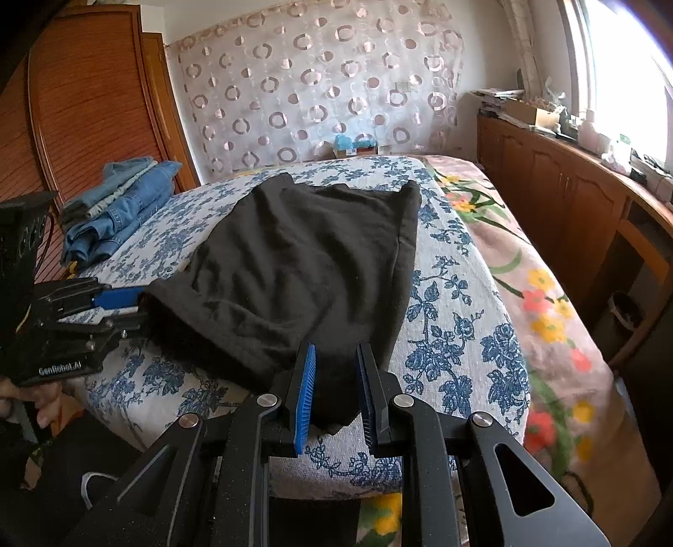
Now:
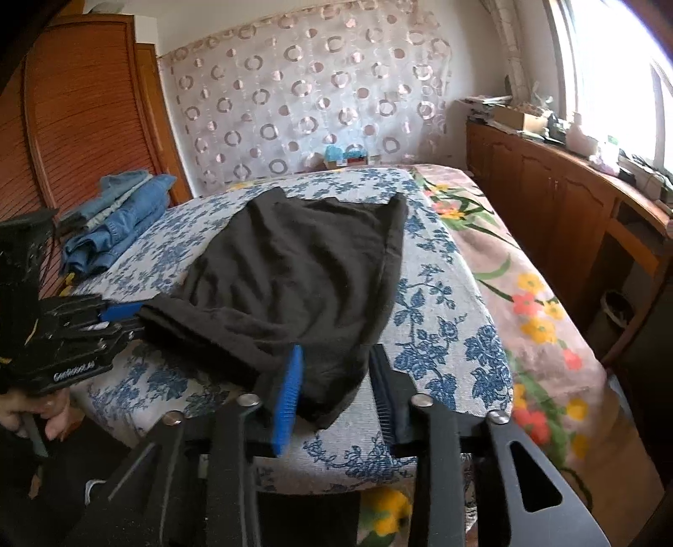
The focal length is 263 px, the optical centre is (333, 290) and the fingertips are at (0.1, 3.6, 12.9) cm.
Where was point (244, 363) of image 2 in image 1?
[244, 361]
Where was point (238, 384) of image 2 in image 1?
[237, 381]
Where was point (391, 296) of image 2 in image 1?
[406, 289]
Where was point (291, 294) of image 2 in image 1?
[297, 284]
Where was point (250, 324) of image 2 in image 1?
[252, 315]
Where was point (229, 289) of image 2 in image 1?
[231, 278]
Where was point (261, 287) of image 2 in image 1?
[265, 277]
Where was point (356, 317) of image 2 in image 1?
[369, 312]
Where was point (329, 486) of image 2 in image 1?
[331, 494]
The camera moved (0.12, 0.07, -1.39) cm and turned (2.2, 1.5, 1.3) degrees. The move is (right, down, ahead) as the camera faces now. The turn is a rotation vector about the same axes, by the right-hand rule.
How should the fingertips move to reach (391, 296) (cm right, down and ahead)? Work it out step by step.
In image 1: (406, 289)
Lens distortion: small
With the camera's turn undone = (406, 289) rotated by (-2.2, -1.5, -1.3) degrees = (399, 298)
Shift in x = 399 − 391 = 8 px, too small to triangulate
Estimated depth ≈ 18.5 cm
Right of the camera = (x − centre x) × depth / focal length = (391 − 333) × 18.5 / 263 = 4.1 cm
Down from the camera = (y − centre y) × depth / focal length = (296 − 290) × 18.5 / 263 = 0.4 cm
Offset = (right, down, depth) − fingertips = (4.1, 0.4, 18.5) − (0.1, 3.6, 12.9) = (4.0, -3.2, 5.6) cm
Would the fingertips close on that exact spot? no
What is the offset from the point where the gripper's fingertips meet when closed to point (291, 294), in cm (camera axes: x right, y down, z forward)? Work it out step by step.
In image 1: (297, 284)
Lens distortion: small
With the camera's turn undone = (297, 284) rotated by (-2.2, -1.5, -1.3) degrees = (290, 295)
Shift in x = 290 − 291 = -1 px, too small to triangulate
Estimated depth ≈ 20.2 cm
Right of the camera = (x − centre x) × depth / focal length = (291 − 333) × 20.2 / 263 = -3.2 cm
Down from the camera = (y − centre y) × depth / focal length = (294 − 290) × 20.2 / 263 = 0.3 cm
Offset = (right, down, depth) − fingertips = (-3.2, 0.3, 20.2) − (0.1, 3.6, 12.9) = (-3.3, -3.3, 7.3) cm
Would the fingertips close on that exact spot? no
